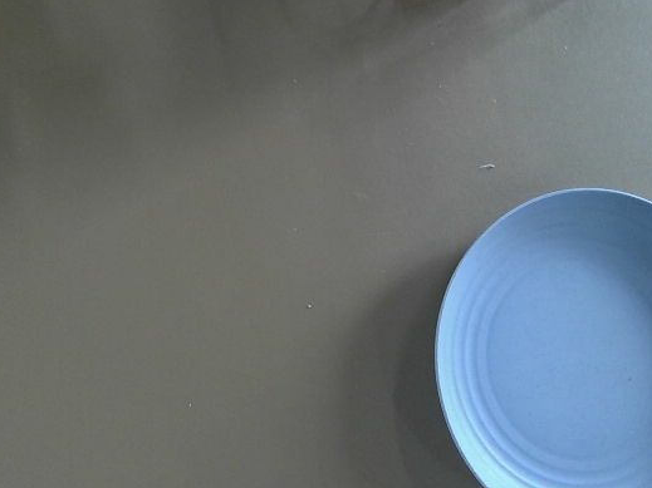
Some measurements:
How far does the point at [563, 360] lie from the point of view of this shot? Reply in plain English.
Answer:
Seen from the camera, the point at [563, 360] lies at a depth of 15.8in.
How far off is the point at [356, 75] from whoever took this picture? Reply in plain English.
Answer:
The point at [356, 75] sits 16.1in from the camera.
In this picture, how far from the camera is the point at [383, 100]? Reply in plain English.
Answer:
In camera coordinates, the point at [383, 100] has a depth of 16.1in.
Estimate the camera's range to the point at [594, 478]. Reply in plain English.
Answer:
Seen from the camera, the point at [594, 478] lies at a depth of 15.2in.
Along the viewing direction, how far away is the point at [273, 25]? Reply in plain English.
Answer:
In camera coordinates, the point at [273, 25] has a depth of 15.9in.
